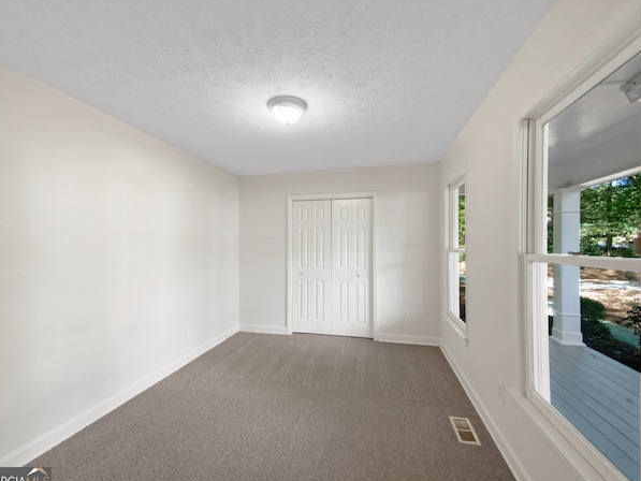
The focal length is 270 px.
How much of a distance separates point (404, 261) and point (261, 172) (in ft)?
8.07

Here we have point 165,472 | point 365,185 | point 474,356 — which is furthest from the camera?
point 365,185

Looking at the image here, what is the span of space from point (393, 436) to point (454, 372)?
1.30 meters

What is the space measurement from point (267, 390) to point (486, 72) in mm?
3026

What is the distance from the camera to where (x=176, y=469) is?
5.45 feet

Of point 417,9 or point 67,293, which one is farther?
point 67,293

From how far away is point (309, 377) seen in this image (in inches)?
110

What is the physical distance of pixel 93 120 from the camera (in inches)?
82.2

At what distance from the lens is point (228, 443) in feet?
6.14

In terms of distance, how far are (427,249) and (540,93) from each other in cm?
256

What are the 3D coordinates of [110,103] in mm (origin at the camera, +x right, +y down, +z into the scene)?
(-1609, -1049, 2018)

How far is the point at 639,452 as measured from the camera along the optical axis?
0.93 meters

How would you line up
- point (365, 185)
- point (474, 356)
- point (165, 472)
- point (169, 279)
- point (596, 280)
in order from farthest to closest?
1. point (365, 185)
2. point (169, 279)
3. point (474, 356)
4. point (165, 472)
5. point (596, 280)

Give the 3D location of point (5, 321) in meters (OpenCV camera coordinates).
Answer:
(-1.87, 0.48, 1.59)

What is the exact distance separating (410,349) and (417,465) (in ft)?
6.25

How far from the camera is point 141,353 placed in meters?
2.54

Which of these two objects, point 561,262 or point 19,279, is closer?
point 561,262

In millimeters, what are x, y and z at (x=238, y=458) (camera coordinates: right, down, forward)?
(-523, 1395, 1746)

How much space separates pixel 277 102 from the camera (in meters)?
1.96

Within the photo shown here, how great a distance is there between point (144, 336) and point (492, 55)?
3.48 metres

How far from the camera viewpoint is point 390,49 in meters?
1.46

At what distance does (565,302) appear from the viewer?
4.32 feet

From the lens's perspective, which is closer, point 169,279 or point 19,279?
point 19,279
